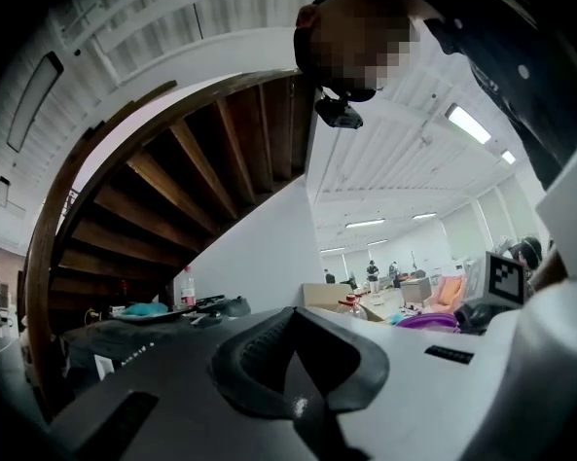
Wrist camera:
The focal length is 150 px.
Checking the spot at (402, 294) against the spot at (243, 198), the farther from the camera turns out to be the spot at (402, 294).
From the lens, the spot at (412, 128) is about 1.28 meters away.
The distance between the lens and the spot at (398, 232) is 4.50 meters.
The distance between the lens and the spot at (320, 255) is 1.64 meters.
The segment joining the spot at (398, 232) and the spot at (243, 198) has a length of 5.34 meters.
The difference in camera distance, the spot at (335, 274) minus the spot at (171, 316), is 4.80 meters.
